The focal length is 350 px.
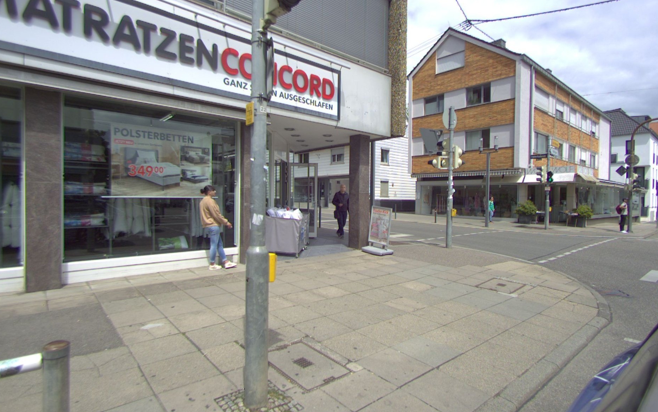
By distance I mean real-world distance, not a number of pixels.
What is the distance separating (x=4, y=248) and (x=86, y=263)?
4.57ft

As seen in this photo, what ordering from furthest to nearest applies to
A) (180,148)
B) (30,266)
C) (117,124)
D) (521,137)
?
(521,137) > (180,148) > (117,124) > (30,266)

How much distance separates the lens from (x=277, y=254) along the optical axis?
25.4ft

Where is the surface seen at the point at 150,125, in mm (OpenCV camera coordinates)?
(-3228, -1389, 6271)

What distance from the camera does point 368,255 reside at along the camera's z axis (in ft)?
27.1

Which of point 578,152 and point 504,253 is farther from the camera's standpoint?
point 578,152

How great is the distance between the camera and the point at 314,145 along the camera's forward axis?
36.9 feet

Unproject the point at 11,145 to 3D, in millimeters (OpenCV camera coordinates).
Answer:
(-4936, -892, 5356)

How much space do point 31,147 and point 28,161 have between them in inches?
7.1

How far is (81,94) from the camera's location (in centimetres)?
507

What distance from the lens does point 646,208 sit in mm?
39586

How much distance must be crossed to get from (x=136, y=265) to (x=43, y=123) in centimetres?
241

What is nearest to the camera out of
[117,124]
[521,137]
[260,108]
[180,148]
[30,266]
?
[260,108]

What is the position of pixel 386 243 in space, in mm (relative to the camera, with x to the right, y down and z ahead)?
(1666, 1041, 10127)

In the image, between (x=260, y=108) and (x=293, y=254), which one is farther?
(x=293, y=254)

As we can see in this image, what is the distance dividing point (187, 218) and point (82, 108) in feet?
8.67

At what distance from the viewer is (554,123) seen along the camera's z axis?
2458 cm

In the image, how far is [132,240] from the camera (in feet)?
26.2

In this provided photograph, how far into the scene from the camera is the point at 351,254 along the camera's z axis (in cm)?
821

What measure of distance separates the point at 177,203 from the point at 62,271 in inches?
150

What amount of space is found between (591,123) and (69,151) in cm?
3781

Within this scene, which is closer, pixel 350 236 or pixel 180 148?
pixel 180 148

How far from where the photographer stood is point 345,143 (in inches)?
419
